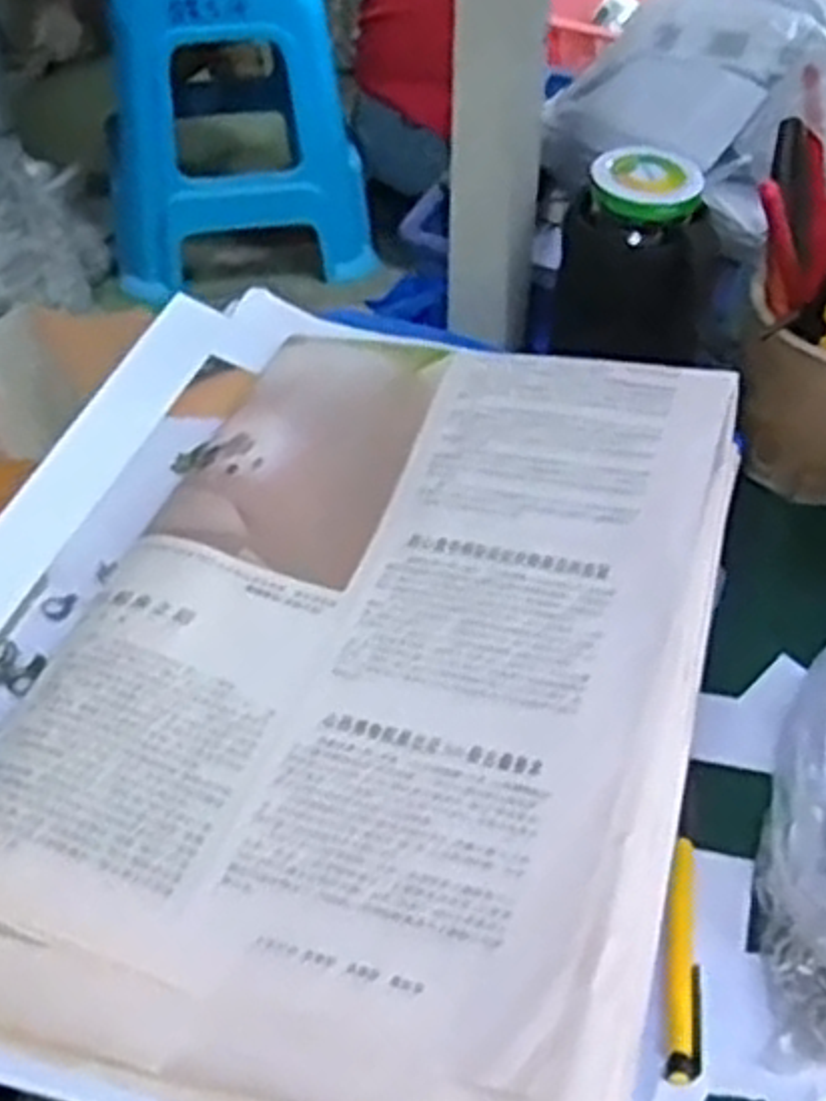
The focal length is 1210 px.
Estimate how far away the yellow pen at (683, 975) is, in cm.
43.9
